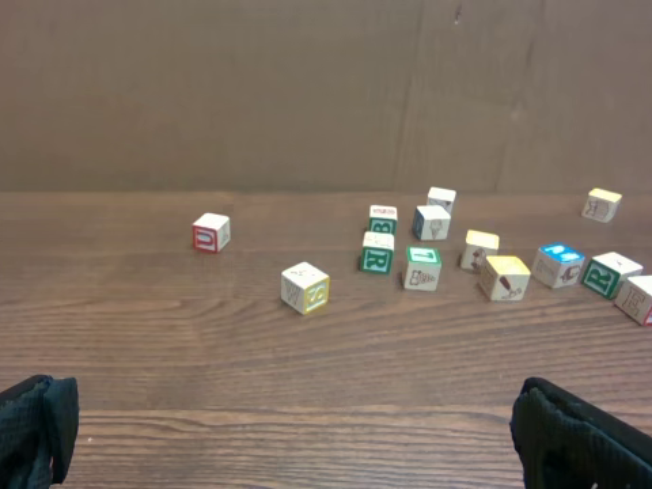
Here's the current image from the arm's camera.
<question>Suppose I flip the picture like a mirror. Where does the Y-printed cube at (306, 283) land relative to the green-faced cube at (610, 269): left or right?</question>
<answer>right</answer>
<question>For someone facing the lens head-on, which arm, left or right, could reach the green-faced cube at (610, 269) without crossing their body?</question>
<answer>left</answer>
